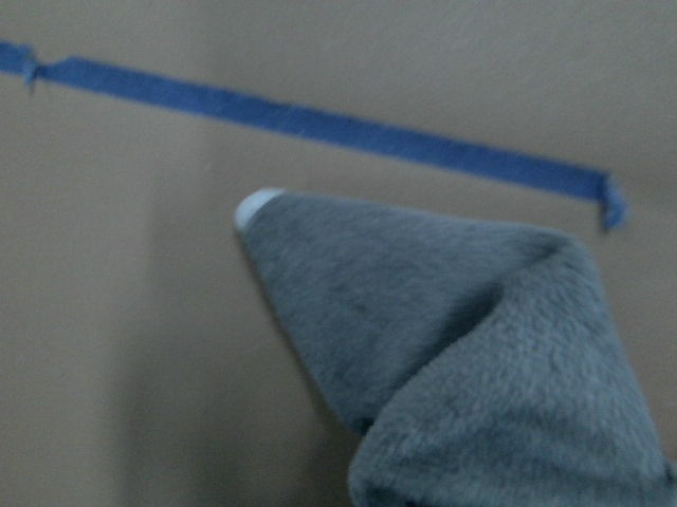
### How far away does the point at (x=18, y=32) sit from the point where this was shot?
6.2in.

### How far from the camera would you say the point at (x=661, y=176) is?
5.8in.

### depth of the point at (x=152, y=249)
6.6in.

### the depth at the point at (x=143, y=413)?
7.2in.

### Estimate the camera's range to the point at (x=87, y=68).
6.2in.

